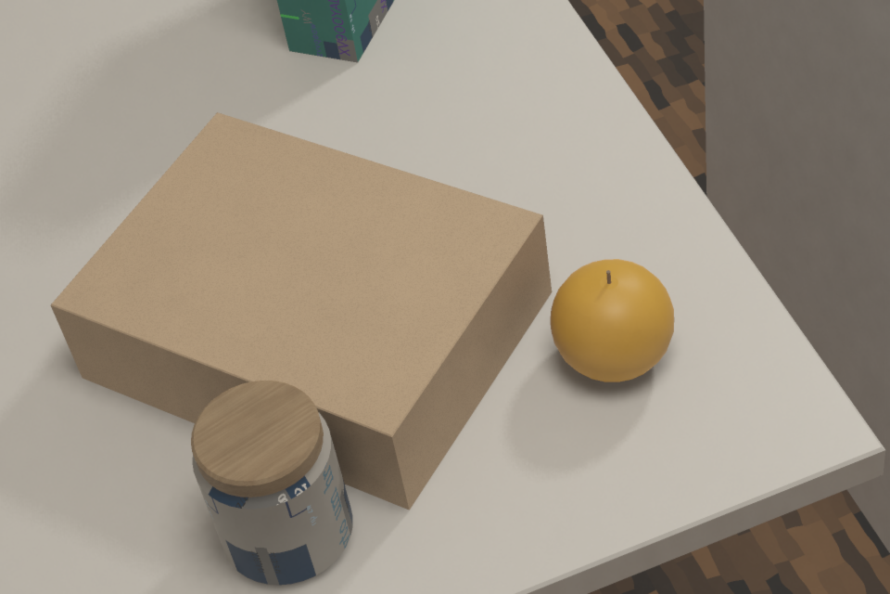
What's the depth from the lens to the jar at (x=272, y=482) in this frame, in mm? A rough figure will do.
As far as I can tell, the jar at (x=272, y=482) is 1003 mm from the camera.

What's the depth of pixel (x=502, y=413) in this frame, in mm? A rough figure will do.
As far as I can tell, pixel (x=502, y=413) is 1146 mm from the camera.

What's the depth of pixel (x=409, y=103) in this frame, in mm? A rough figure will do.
As far as I can tell, pixel (x=409, y=103) is 1351 mm from the camera.

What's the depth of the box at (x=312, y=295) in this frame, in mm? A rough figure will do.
As far as I can tell, the box at (x=312, y=295) is 1128 mm from the camera.

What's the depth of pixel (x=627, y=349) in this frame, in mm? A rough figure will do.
As far as I can tell, pixel (x=627, y=349) is 1104 mm from the camera.

